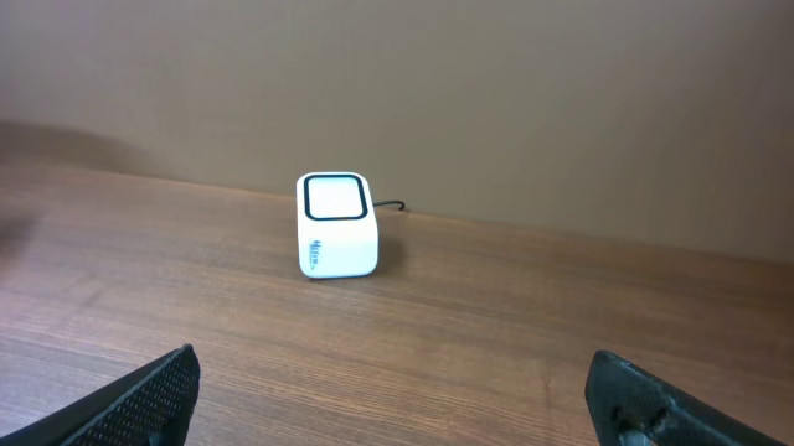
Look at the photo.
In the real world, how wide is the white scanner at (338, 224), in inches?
3.5
